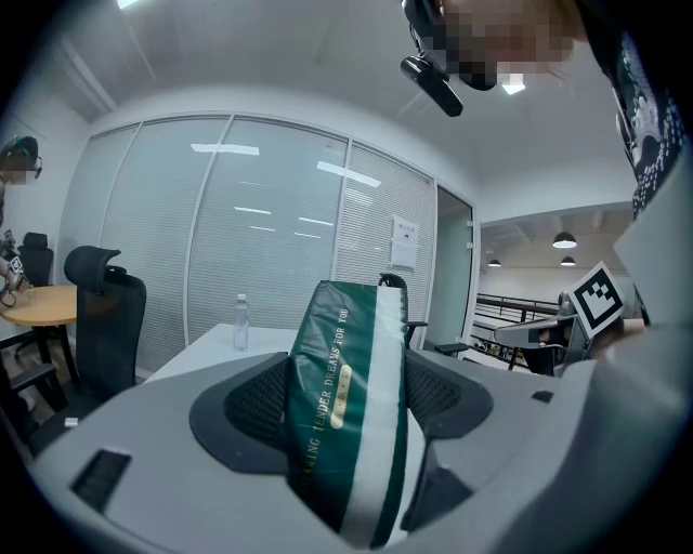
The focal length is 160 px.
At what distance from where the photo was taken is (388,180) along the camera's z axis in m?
1.434

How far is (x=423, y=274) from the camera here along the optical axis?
161.4 cm

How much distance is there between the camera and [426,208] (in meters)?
1.610

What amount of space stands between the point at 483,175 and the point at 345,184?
2568mm

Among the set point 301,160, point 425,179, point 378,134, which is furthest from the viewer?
point 425,179

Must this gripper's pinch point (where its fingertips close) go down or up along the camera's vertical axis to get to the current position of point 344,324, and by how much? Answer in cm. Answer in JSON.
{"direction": "up", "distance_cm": 2.5}

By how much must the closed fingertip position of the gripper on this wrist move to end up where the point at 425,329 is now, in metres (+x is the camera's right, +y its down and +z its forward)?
(0.882, 0.543, 1.540)

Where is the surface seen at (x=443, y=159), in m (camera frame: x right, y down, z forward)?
(1.332, -1.569, 1.725)

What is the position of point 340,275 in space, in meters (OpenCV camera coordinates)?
(-0.032, -0.002, 1.302)

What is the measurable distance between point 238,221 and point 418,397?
1.330 metres

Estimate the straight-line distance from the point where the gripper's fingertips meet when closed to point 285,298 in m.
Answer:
1.148

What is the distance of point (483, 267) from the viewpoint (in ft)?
9.838

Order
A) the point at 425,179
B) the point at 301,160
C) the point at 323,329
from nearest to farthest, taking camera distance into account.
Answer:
the point at 323,329 → the point at 301,160 → the point at 425,179

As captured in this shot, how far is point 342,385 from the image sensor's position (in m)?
0.073

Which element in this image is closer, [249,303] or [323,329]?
[323,329]

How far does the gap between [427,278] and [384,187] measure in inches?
40.36

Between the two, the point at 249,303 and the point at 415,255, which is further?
the point at 415,255

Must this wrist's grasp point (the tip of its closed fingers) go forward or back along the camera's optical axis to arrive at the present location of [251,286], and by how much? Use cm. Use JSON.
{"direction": "forward", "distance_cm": 97.0}

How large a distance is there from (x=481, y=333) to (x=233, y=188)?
3.409 meters

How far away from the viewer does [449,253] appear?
2.189 metres

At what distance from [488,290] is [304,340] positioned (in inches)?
183.73

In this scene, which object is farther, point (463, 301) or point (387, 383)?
point (463, 301)

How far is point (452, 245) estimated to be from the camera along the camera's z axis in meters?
2.174

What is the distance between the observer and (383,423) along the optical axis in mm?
61

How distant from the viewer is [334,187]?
1.256 meters

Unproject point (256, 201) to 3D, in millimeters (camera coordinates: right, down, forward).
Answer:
(-653, -548, 1062)

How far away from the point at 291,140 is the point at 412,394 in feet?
5.502
